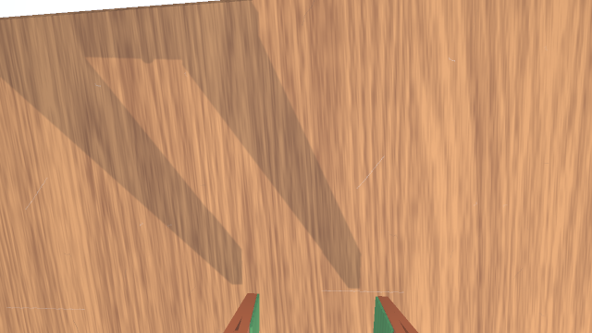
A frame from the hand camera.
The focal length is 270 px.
claw tip to pixel (554, 242) distance: 11.5 centimetres.
wrist-cam vertical offset from the gripper's centerline to pixel (318, 147): Up: 7.0 centimetres.
delta to pixel (220, 192) (gripper frame): Left: 4.4 centimetres, then up: 4.9 centimetres, then forward: 1.5 centimetres.
TCP lateral offset to pixel (318, 147): Right: 0.1 centimetres.
pixel (318, 147) distance along gripper axis: 1.5 centimetres.
